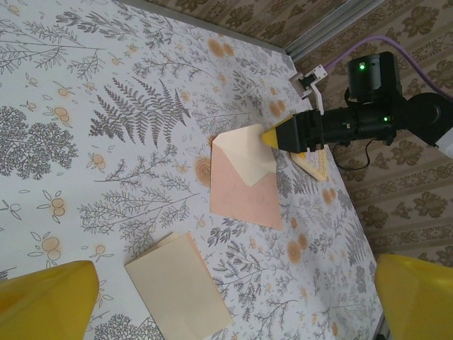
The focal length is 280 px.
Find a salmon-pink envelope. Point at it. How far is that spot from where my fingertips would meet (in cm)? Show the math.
Where the fingertips would meet: pixel (234, 271), depth ≈ 9.4 cm
Salmon-pink envelope: pixel (244, 193), depth ≈ 44.4 cm
Ahead = object depth - fingertip depth = 44.4 - 9.4 = 35.0 cm
Right of the fingertips ≈ 2.3 cm
Down from the fingertips ≈ 0.2 cm
Distance = √(ahead² + right² + down²) = √(35.0² + 2.3² + 0.2²) = 35.1 cm
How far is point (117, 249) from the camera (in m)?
0.28
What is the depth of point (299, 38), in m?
0.80
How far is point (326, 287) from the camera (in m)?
0.52
